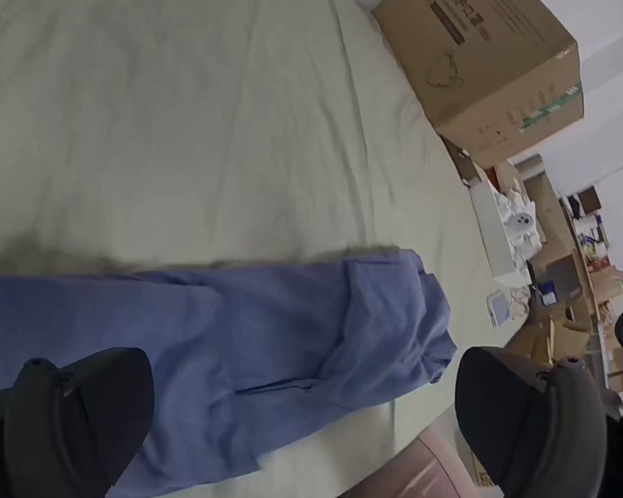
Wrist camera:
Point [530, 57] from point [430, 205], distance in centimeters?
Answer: About 53.3 centimetres, straight-line.
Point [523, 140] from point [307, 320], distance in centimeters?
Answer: About 114.4 centimetres, straight-line.
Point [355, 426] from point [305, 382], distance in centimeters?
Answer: About 9.1 centimetres, straight-line.
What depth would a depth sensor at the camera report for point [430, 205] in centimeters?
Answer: Point [430, 205] sits about 57.0 centimetres away.
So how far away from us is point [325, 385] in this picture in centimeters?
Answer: About 25.7 centimetres from the camera.
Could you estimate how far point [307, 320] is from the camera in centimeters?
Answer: Roughly 26.8 centimetres from the viewpoint.
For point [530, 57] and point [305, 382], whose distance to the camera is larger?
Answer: That would be point [530, 57].
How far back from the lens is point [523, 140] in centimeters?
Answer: 95.2 centimetres, roughly.
